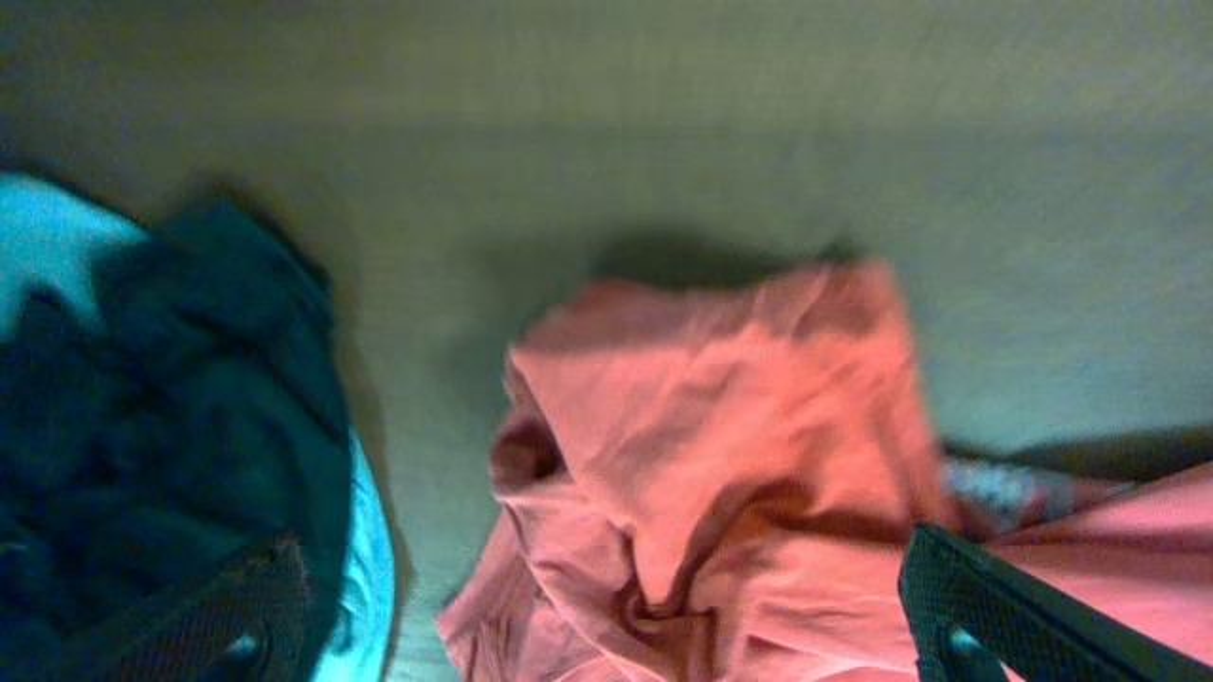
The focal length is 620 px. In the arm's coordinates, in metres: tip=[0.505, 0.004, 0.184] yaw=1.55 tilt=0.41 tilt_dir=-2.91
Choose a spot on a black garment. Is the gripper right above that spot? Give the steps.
Black garment: pixel (175, 419)
Spot straight below the gripper: (644, 410)
Offset right in the picture ≈ -0.215 m
Offset up in the picture ≈ -0.015 m
Picture right, in the arm's axes = (cos(yaw), sin(yaw)) = (cos(1.55), sin(1.55)) = (0.021, 1.000)
Picture up, in the arm's axes = (-sin(yaw), cos(yaw)) = (-1.000, 0.021)
Move = offset right · picture right + offset up · picture up = -0.215 · (0.021, 1.000) + (-0.015) · (-1.000, 0.021) = (0.010, -0.215) m
New position = tip + move = (0.505, 0.004) + (0.010, -0.215) = (0.515, -0.211) m
Length of the move = √(0.010² + (-0.215)²) = 0.215 m
Lined up (within 0.02 m)? 0.215 ≥ 0.02, so no
